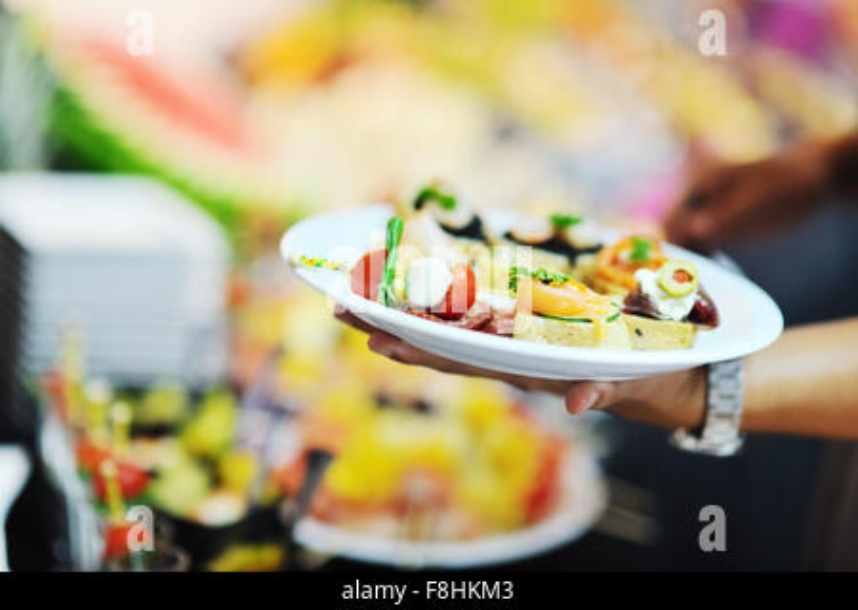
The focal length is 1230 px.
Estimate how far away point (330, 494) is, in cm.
96.2
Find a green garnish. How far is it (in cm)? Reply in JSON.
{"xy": [389, 262], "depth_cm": 63.1}
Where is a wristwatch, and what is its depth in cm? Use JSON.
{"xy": [717, 414], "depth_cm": 72.5}
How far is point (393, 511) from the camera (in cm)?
97.4
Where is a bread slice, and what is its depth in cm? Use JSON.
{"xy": [571, 332], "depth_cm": 61.1}
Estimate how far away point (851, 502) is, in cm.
92.8
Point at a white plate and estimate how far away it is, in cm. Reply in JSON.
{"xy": [529, 355], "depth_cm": 57.6}
